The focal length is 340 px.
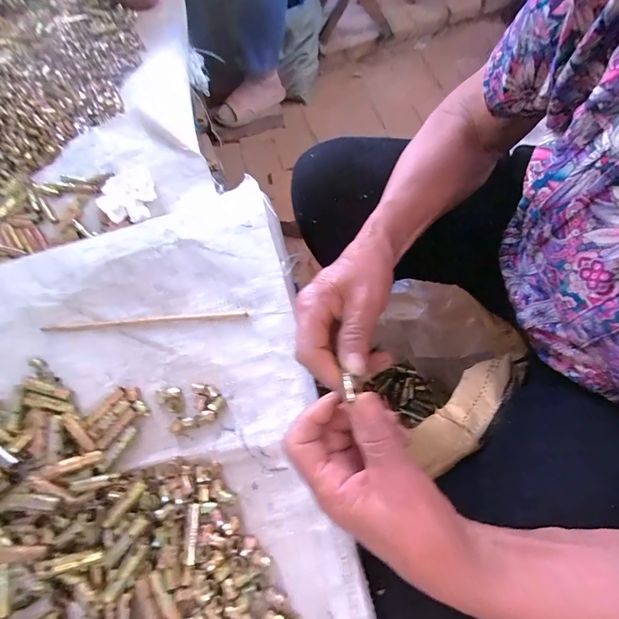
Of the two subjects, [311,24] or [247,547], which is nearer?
[247,547]

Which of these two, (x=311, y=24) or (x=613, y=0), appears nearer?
(x=613, y=0)

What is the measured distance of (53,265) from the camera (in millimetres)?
374

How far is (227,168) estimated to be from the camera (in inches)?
49.26

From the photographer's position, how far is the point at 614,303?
8.77 inches

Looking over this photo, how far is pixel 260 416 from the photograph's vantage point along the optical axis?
29.7cm

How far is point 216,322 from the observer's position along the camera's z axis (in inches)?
13.05

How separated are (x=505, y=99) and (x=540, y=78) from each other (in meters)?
0.031

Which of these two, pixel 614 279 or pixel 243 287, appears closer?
pixel 614 279

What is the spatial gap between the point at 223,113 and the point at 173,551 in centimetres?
112.8

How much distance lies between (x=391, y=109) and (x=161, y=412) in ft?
5.276

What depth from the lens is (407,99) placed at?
4.875 feet

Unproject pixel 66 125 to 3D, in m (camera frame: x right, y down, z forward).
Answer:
(-0.338, -0.257, 0.470)

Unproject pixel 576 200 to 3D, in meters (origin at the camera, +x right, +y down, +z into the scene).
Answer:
(0.181, -0.074, 0.229)

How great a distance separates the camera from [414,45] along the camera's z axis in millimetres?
1353

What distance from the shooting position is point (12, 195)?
441mm

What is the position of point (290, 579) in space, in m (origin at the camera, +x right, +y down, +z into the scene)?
(-0.014, 0.200, 0.250)

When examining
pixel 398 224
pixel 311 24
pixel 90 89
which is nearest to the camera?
pixel 398 224

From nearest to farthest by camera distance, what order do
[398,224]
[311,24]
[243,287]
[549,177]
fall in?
[549,177], [398,224], [243,287], [311,24]

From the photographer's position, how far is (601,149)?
0.688ft

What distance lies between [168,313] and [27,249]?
232mm

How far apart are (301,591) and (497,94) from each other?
0.434m

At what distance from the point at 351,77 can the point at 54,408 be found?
1478 millimetres
